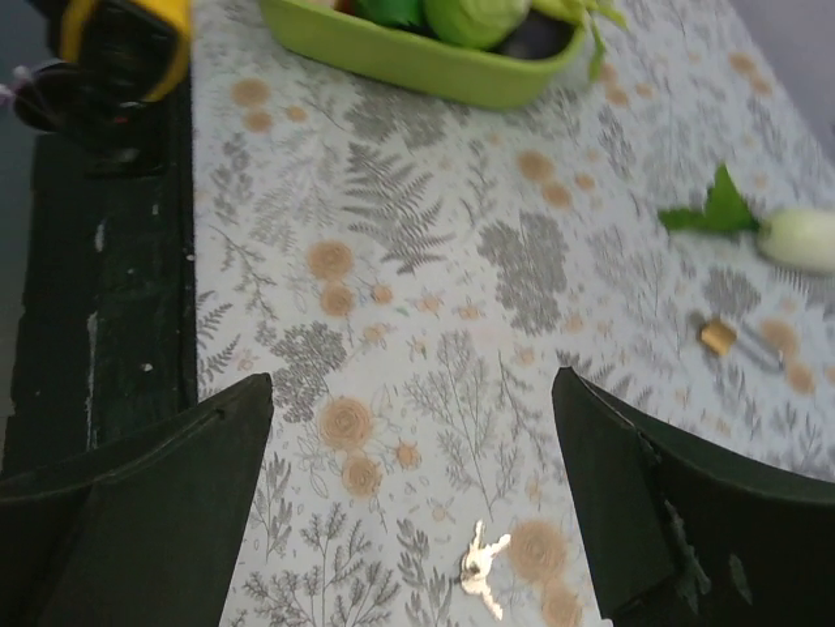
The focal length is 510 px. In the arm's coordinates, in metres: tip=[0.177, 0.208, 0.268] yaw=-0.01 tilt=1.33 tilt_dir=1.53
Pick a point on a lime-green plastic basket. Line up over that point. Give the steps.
Lime-green plastic basket: at (412, 62)
Going straight down, the gripper lands at: (375, 496)
Offset right in the picture: about 0.017 m
Offset up in the picture: about 0.396 m
Picture right, in the arm's axes = (cos(yaw), sin(yaw)) = (cos(-0.01), sin(-0.01)) = (1.000, -0.010)
Picture up, in the arm's axes = (-sin(yaw), cos(yaw)) = (0.010, 1.000)
Move = offset right * picture right + offset up * picture up = 0.017 * (1.000, -0.010) + 0.396 * (0.010, 1.000) = (0.021, 0.396) m
Goal = tip + move = (0.177, 0.208) + (0.021, 0.396) = (0.198, 0.604) m
Length of the move = sqrt(0.021^2 + 0.396^2) = 0.397 m
Lined up to begin with (within 0.02 m)? 0.397 >= 0.02, so no
